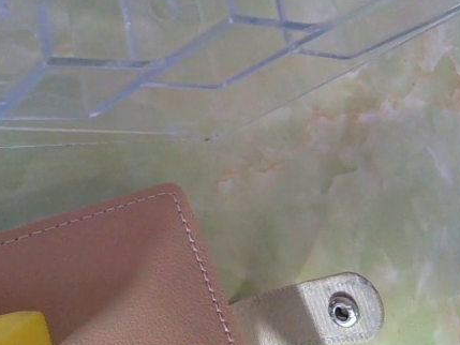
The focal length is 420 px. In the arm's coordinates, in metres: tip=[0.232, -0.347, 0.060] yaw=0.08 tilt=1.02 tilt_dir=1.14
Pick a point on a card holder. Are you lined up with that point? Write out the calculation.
Card holder: pixel (69, 285)
Where the gripper would land, going straight down: (192, 309)
Gap right in the picture ≈ -0.033 m
Gap up in the picture ≈ 0.005 m
Picture right, in the arm's axes = (cos(yaw), sin(yaw)) = (cos(0.08), sin(0.08)) = (0.997, 0.080)
Picture up, in the arm's axes = (-sin(yaw), cos(yaw)) = (-0.080, 0.997)
Move = gap right * picture right + gap up * picture up = -0.033 * (0.997, 0.080) + 0.005 * (-0.080, 0.997) = (-0.033, 0.002) m
New position = tip + move = (0.232, -0.347) + (-0.033, 0.002) = (0.199, -0.345) m
Length of the move = sqrt((-0.033)^2 + 0.002^2) = 0.033 m
Lined up (within 0.02 m)? 0.033 >= 0.02, so no
